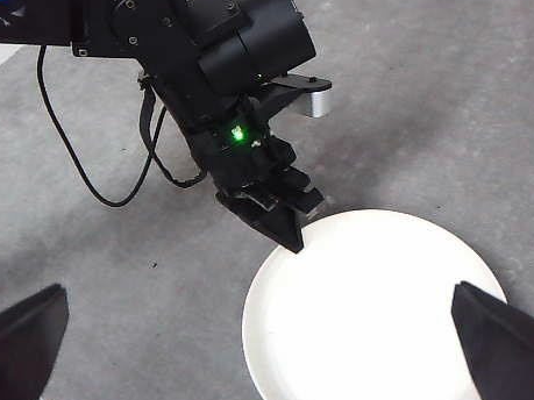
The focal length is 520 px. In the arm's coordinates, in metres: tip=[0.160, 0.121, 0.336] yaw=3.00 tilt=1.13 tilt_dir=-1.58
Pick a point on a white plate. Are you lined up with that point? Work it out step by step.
White plate: pixel (378, 338)
Spot straight below the gripper: below the image
Gap right in the image ≈ 0.013 m
Gap up in the image ≈ 0.127 m
Image right, in the arm's axes = (cos(yaw), sin(yaw)) = (cos(3.00), sin(3.00)) = (-0.990, 0.141)
Image up, in the arm's axes = (-sin(yaw), cos(yaw)) = (-0.141, -0.990)
Move = gap right * image right + gap up * image up = 0.013 * (-0.990, 0.141) + 0.127 * (-0.141, -0.990) = (-0.031, -0.124) m
New position = tip + move = (0.160, 0.121) + (-0.031, -0.124) = (0.129, -0.003) m
Distance to move = sqrt((-0.031)^2 + (-0.124)^2) = 0.128 m
Lined up (within 0.02 m)? 0.128 >= 0.02, so no
